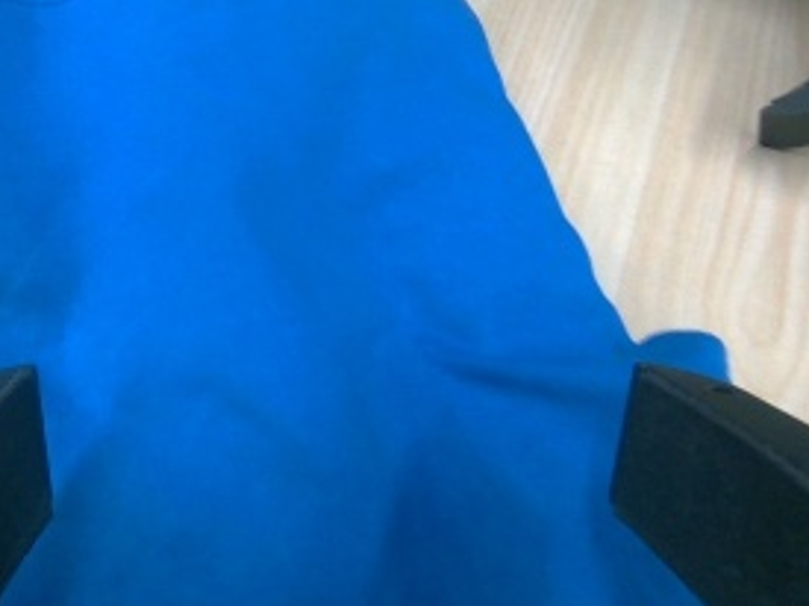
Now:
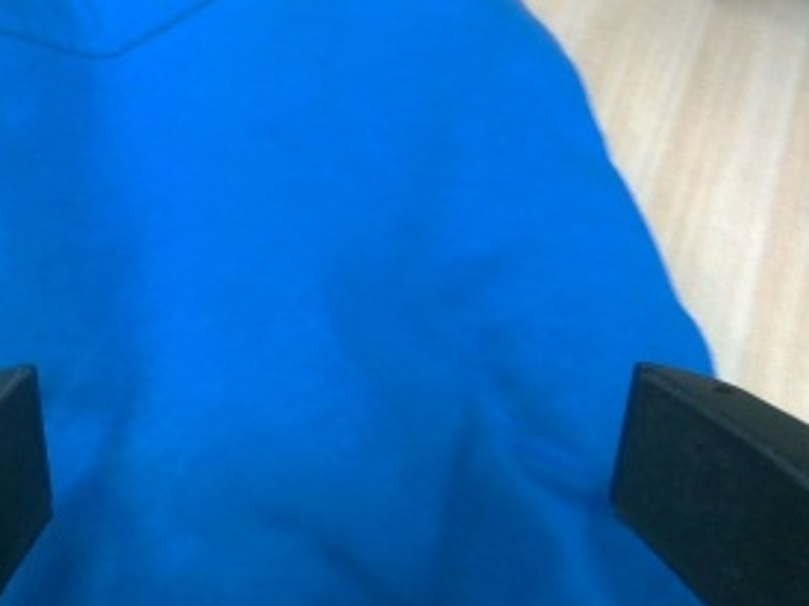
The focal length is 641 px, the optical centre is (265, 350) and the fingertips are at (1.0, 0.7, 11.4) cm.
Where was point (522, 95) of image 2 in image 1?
[425, 38]
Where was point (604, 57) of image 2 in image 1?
[509, 13]
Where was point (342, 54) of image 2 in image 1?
[263, 2]
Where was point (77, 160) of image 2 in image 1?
[20, 96]
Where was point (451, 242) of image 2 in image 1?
[359, 164]
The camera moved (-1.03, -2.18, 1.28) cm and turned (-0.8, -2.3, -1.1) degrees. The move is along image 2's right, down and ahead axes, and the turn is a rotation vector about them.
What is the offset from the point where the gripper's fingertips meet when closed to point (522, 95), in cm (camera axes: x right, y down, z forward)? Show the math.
In image 1: (425, 38)
Lens distortion: small
Without the rotation = (425, 38) rotated by (0.8, 2.3, 1.1) degrees = (460, 27)
Disparity in y = 27 - 95 = -68 px
Pixels from centre = 27 - 350 = -323 px
Depth = (focal length * move down - pixels from centre * move ahead) / disparity = (641 * (-2.18) - (-323) * 1.28) / (-68) = (-1397.38 - (-413.44)) / (-68) = -983.94 / (-68) = 14.5 cm
Right of the camera = (x - centre x) * depth / focal length = (522 - 265) * 14.5 / 641 = 5.8 cm
Down from the camera = (y - centre y) * depth / focal length = (95 - 350) * 14.5 / 641 = -5.8 cm
From the fingertips = (right, down, depth) - fingertips = (5.8, -5.8, 14.5) - (1.0, 0.7, 11.4) = (4.8, -6.5, 3.1) cm
Between the fingers? no
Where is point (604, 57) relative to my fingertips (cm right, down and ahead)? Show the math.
In image 1: (509, 13)
Lens distortion: small
Without the rotation = (509, 13) rotated by (0.8, 2.3, 1.1) degrees = (548, 1)
Disparity in x = 548 - 604 = -56 px
Pixels from centre = 548 - 265 = 283 px
Depth = (focal length * move right - pixels from centre * move ahead) / disparity = (641 * (-1.03) - 283 * 1.28) / (-56) = (-660.23 - 362.24) / (-56) = -1022.47 / (-56) = 18.3 cm
Right of the camera = (x - centre x) * depth / focal length = (604 - 265) * 18.3 / 641 = 9.7 cm
Down from the camera = (y - centre y) * depth / focal length = (57 - 350) * 18.3 / 641 = -8.4 cm
From the fingertips = (right, down, depth) - fingertips = (9.7, -8.4, 18.3) - (1.0, 0.7, 11.4) = (8.7, -9.1, 6.9) cm
Between the fingers? no
